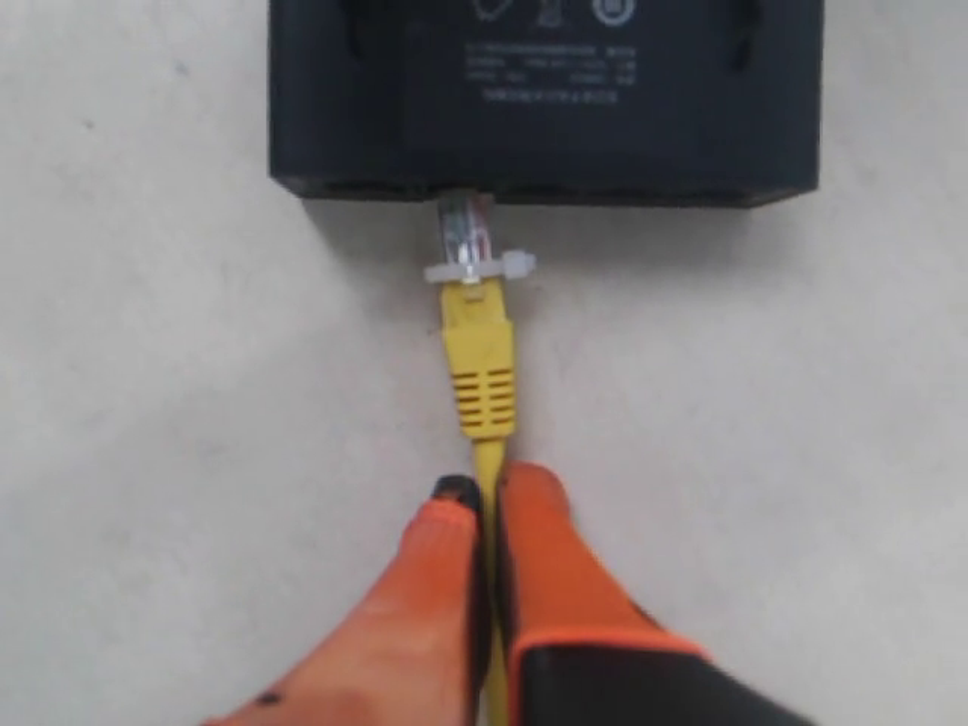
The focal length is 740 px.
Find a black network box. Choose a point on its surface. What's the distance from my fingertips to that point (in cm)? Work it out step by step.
Where the fingertips would meet: pixel (492, 541), depth ≈ 12.0 cm
Black network box: pixel (549, 102), depth ≈ 11.0 cm
Ahead = object depth − fingertip depth = 11.0 − 12.0 = -1.0 cm
Right of the fingertips ≈ 0.8 cm
Down from the fingertips ≈ -6.8 cm
Distance = √(ahead² + right² + down²) = √((-1.0)² + 0.8² + (-6.8)²) = 6.9 cm
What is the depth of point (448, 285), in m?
0.115
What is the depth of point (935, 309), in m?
0.145
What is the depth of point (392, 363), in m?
0.138
